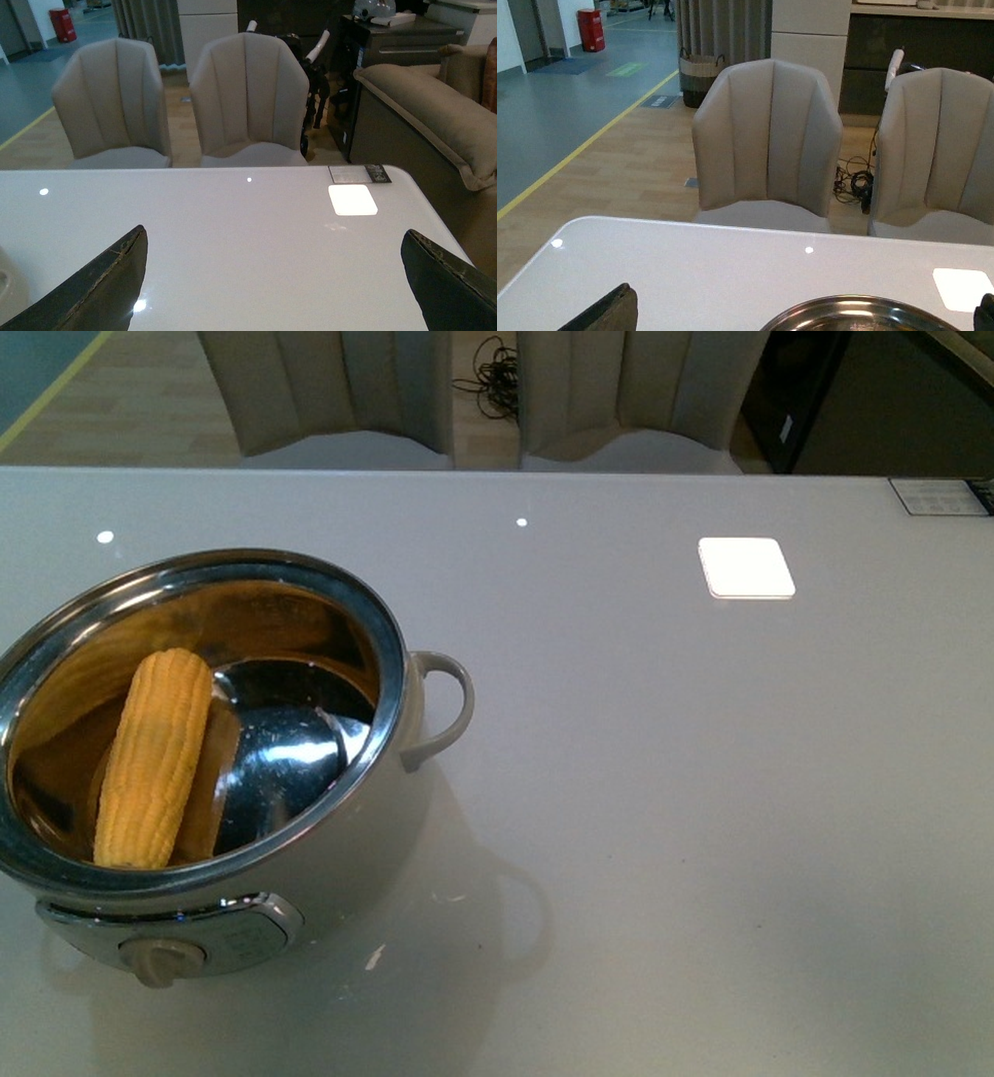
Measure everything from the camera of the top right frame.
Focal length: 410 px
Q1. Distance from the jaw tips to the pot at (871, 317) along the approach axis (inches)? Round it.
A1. 9in.

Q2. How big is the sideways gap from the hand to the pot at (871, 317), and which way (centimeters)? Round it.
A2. Right by 10cm.

